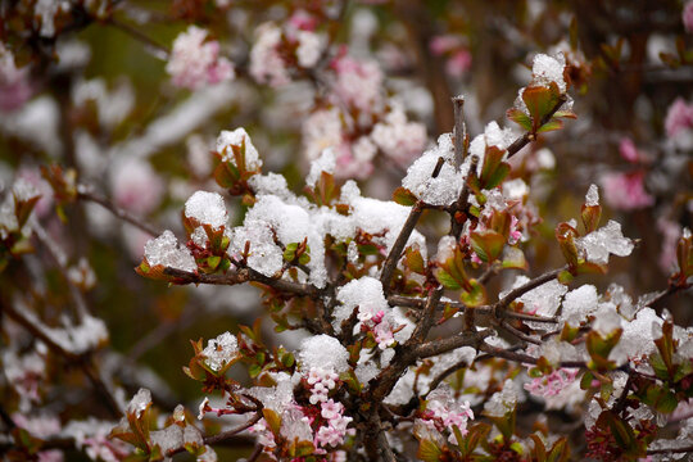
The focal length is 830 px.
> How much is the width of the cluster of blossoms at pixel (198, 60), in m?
roughly 0.043 meters
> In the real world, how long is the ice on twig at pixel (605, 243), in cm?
It measures roughly 2.3 centimeters.
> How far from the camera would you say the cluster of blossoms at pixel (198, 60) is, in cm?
About 62.3 centimeters.
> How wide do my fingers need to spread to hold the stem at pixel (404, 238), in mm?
5 millimeters wide.
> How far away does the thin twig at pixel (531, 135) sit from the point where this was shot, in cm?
Roughly 36.8 centimeters from the viewpoint.
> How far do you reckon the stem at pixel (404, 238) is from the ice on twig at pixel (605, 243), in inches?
Estimated: 3.5 inches.
